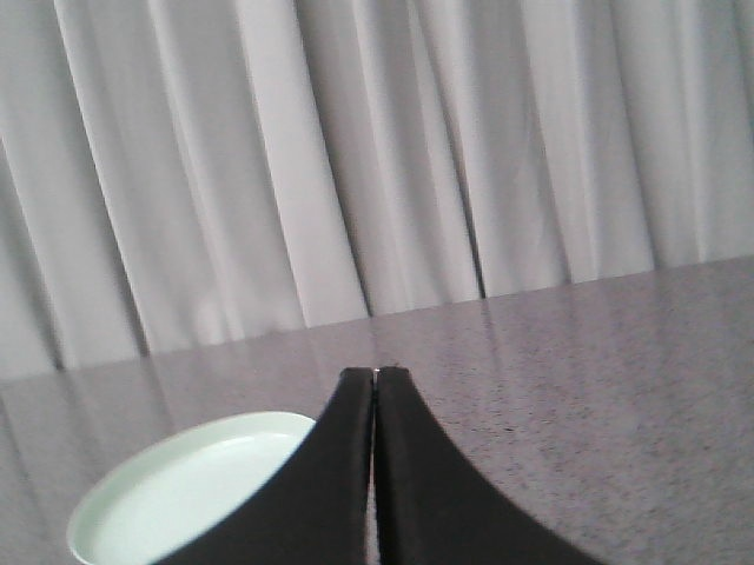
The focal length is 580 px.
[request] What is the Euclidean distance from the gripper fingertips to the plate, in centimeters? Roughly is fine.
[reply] 38 cm, roughly.
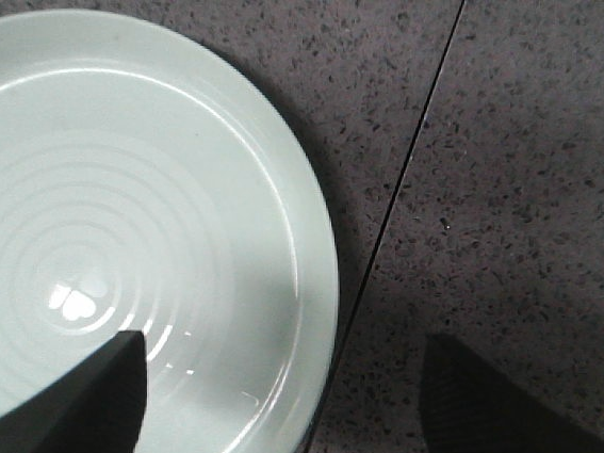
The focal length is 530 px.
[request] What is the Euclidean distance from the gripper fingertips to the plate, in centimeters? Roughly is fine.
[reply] 10 cm, roughly.
